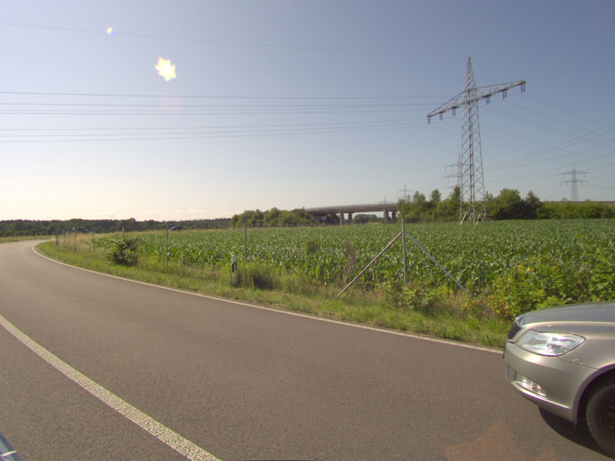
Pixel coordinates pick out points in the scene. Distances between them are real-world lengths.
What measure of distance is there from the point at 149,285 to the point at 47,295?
2.82 m

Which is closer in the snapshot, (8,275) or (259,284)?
(259,284)

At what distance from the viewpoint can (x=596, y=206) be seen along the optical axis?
8353cm

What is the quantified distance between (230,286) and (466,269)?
6726 mm

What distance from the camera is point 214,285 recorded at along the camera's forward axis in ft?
37.4

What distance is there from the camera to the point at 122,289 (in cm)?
1068

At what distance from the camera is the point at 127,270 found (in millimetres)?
16066

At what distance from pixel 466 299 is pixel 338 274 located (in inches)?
224

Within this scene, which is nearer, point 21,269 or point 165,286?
point 165,286

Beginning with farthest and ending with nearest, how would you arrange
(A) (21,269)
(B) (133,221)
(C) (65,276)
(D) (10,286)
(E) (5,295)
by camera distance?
(B) (133,221), (A) (21,269), (C) (65,276), (D) (10,286), (E) (5,295)

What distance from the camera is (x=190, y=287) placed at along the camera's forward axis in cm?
1094

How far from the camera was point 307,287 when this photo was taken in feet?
32.2

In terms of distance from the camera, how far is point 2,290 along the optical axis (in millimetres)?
10145

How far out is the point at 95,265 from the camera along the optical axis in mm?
18124

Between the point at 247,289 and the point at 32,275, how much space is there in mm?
9993

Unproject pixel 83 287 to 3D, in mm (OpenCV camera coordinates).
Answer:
(-6696, 1652, 11083)

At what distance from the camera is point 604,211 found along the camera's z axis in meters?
82.4

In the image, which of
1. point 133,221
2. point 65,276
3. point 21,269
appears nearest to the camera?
point 65,276

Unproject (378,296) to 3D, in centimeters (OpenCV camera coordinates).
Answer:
(202, 183, 1120)

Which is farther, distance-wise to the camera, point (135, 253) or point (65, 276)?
point (135, 253)

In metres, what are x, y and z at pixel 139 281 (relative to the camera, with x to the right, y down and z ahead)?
(-5.72, 1.69, 12.71)

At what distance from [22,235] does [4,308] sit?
67.0m

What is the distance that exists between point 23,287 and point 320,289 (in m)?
8.78
